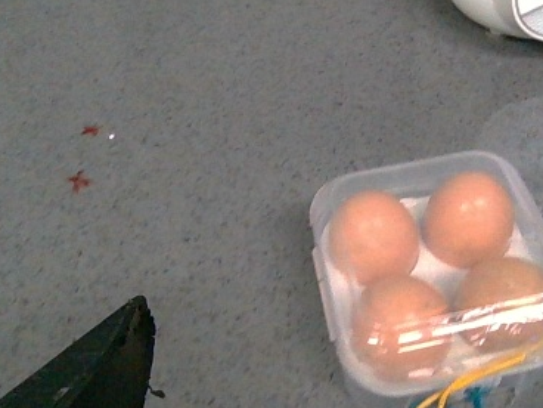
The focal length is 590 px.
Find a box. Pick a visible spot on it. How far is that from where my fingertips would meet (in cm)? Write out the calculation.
Where the fingertips would meet: pixel (388, 319), depth: about 10.2 cm
Box: pixel (450, 342), depth: about 22.4 cm
Forward = object depth - fingertip depth = 22.4 - 10.2 = 12.2 cm
Right of the fingertips: about 3.5 cm
Down from the fingertips: about 3.4 cm
Total distance = sqrt(forward^2 + right^2 + down^2) = sqrt(12.2^2 + 3.5^2 + 3.4^2) = 13.1 cm
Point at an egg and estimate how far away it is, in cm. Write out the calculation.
Position in the image: (471, 212)
Edge pixels: (423, 234), (511, 203)
Size in pixels = sqrt((511 - 423)^2 + (234 - 203)^2) = 93 px
True size: about 4.2 cm
Depth = focal length * true size / size in pixels = 590 * 4.2 / 93 = 26.6 cm
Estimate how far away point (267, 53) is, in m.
0.446
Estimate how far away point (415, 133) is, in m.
0.383
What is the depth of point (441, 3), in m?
0.492
